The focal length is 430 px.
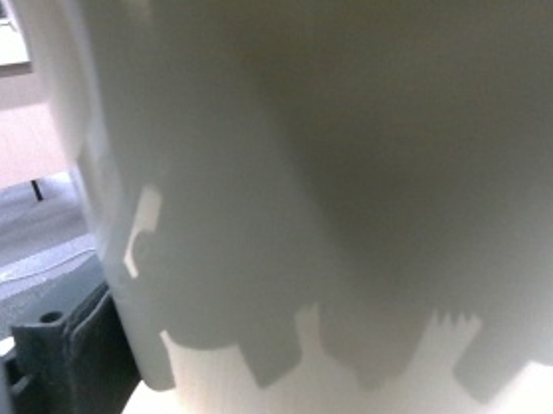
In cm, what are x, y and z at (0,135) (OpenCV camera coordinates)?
(-84.2, -21.8, 138.3)

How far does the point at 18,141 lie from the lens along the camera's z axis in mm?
1423

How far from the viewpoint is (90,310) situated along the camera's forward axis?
69 mm

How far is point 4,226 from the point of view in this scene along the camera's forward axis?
1.858 m

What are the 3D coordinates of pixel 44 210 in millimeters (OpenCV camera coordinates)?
(-1013, 19, 1959)

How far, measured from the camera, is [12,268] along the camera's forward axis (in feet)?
5.277

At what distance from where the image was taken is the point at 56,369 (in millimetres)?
65

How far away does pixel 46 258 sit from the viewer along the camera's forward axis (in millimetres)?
1659

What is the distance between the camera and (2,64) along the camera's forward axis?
4.248ft

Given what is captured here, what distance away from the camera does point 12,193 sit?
212.1 centimetres

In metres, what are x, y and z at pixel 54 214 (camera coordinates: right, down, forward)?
(-0.958, 0.036, 1.933)

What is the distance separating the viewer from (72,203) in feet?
6.644
